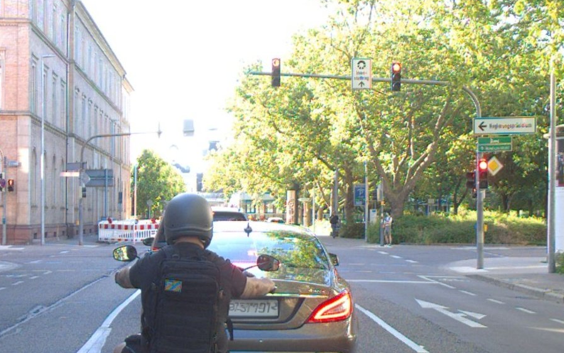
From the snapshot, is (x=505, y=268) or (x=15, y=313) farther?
(x=505, y=268)

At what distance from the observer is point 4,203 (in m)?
47.6

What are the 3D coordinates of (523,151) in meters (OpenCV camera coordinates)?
(14.07, -1.35, 59.97)

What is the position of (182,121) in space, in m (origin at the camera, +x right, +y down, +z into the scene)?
(-5.08, -2.65, 51.67)

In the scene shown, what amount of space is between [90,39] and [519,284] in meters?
49.9

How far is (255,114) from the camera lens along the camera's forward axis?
76.4 meters

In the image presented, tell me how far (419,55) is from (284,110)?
72.3ft

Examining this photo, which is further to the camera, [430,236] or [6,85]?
[430,236]

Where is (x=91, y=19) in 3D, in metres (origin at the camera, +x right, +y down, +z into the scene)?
(-12.32, -9.67, 65.26)

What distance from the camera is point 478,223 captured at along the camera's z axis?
168 ft

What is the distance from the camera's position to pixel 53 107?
2151 inches

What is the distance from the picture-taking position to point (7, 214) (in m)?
47.5

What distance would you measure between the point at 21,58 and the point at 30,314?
111 ft

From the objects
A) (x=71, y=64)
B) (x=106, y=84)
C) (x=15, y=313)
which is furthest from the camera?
(x=106, y=84)

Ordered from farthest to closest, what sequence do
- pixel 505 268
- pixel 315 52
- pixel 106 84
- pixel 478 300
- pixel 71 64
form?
pixel 106 84, pixel 71 64, pixel 315 52, pixel 505 268, pixel 478 300

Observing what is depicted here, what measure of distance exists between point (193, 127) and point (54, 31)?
10.7m

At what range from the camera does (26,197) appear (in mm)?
47586

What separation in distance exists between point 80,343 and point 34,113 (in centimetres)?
3968

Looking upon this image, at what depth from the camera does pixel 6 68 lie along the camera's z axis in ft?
157

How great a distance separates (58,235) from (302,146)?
21.6 meters

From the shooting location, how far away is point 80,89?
2512 inches

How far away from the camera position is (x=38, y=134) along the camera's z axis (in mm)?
50586
